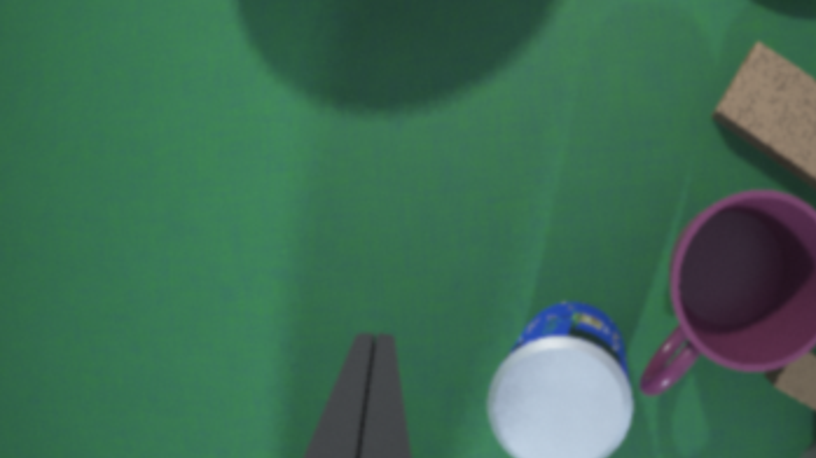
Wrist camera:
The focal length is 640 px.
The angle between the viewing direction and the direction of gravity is 17°.
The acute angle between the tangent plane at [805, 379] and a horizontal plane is 0°.
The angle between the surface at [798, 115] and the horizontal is 0°.
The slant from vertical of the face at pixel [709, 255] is 90°.
